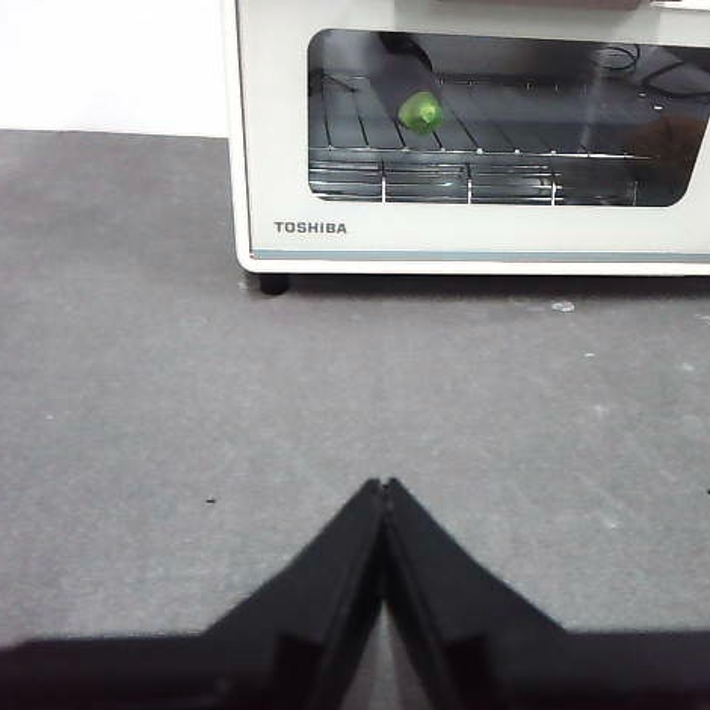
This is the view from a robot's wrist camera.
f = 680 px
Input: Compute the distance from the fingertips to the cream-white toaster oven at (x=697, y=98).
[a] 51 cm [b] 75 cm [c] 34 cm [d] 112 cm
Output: [c]
